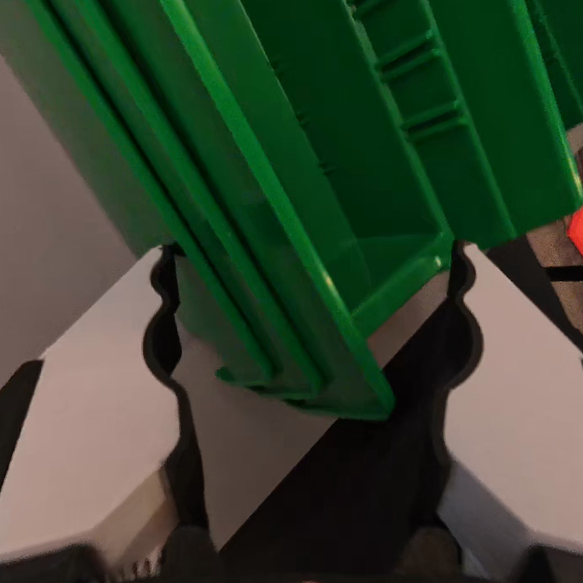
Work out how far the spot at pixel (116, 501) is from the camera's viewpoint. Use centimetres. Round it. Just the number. 6
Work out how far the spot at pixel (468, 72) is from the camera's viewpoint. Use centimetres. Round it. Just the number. 18
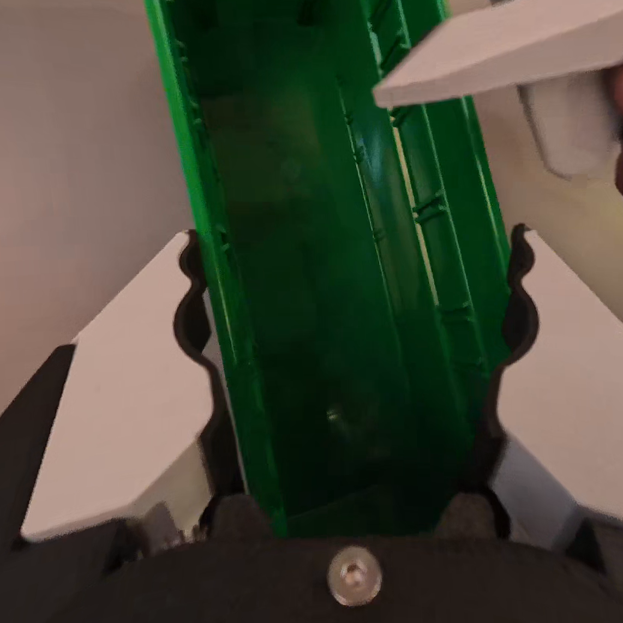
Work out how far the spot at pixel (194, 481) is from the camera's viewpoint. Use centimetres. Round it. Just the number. 7
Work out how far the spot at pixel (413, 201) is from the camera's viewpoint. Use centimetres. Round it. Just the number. 19
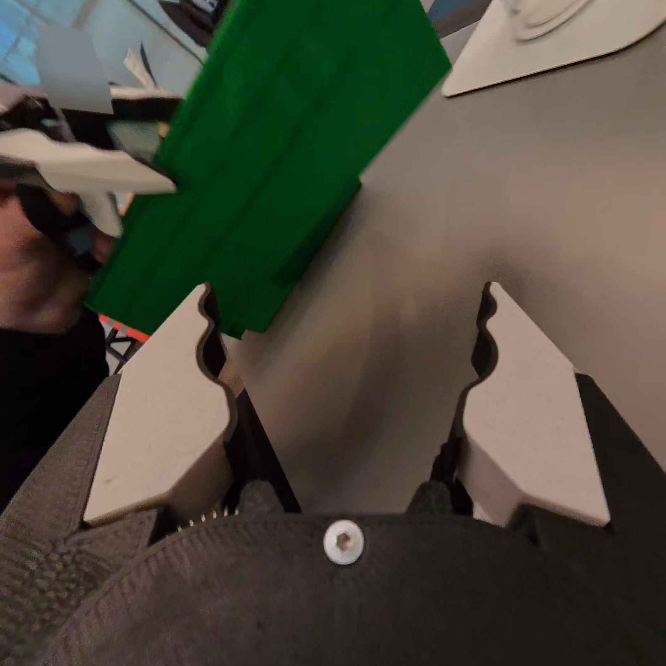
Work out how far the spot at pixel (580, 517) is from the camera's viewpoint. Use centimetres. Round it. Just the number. 6
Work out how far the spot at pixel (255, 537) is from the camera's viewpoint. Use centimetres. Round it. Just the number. 5
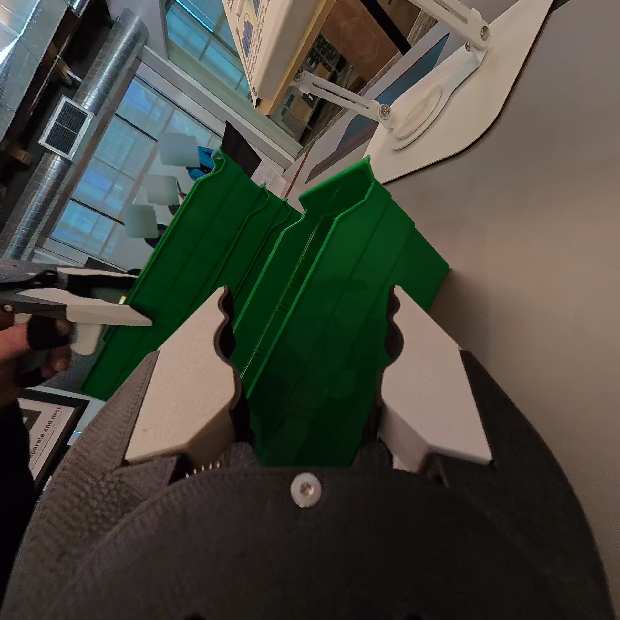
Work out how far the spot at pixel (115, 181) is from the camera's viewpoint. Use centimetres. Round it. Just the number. 434
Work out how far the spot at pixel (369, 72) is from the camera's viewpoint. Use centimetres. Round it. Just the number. 291
